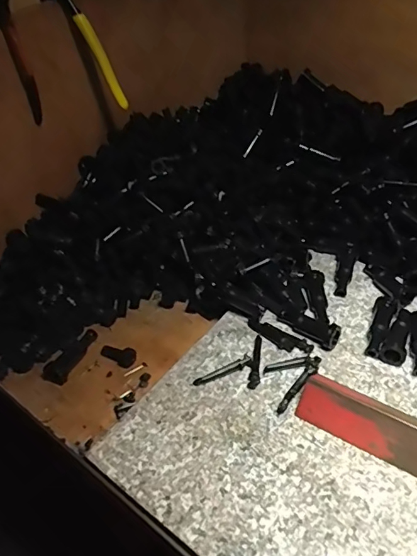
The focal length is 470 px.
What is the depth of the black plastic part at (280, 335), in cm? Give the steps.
Edges: (247, 322), (311, 351)
Actual span: about 7.2 cm
Span in pixels = sqrt((311 - 247)^2 + (351 - 322)^2) = 70 px
Depth = focal length * actual span / span in pixels = 470 * 7.2 / 70 = 48.3 cm
